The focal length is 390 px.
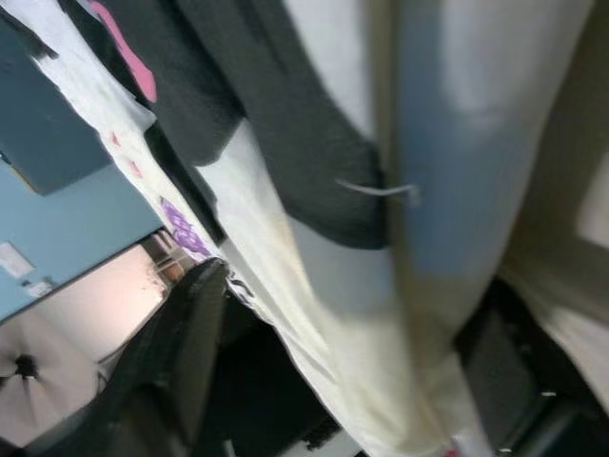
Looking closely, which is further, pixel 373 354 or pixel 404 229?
pixel 373 354

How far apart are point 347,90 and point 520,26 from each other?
2.5 cm

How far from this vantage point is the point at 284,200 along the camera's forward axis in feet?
0.266

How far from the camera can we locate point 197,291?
8.5cm

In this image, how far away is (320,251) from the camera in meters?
0.077

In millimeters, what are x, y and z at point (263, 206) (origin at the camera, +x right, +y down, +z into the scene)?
(-12, -7, 104)

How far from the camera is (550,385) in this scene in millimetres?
68

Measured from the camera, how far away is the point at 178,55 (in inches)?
3.50

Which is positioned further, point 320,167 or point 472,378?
point 472,378

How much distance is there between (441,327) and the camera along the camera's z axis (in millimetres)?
84

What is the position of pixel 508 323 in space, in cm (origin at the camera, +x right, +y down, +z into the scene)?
(3.9, 1.8, 7.5)

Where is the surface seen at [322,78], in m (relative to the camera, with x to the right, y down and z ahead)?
(0.002, -0.024, 0.061)

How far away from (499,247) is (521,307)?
1.5 cm

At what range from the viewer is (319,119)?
2.41 inches

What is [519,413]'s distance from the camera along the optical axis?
73 millimetres

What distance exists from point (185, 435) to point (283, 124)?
65 mm

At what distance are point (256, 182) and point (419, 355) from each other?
57 mm

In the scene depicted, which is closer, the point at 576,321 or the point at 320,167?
the point at 320,167

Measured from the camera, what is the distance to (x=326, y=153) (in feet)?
0.203
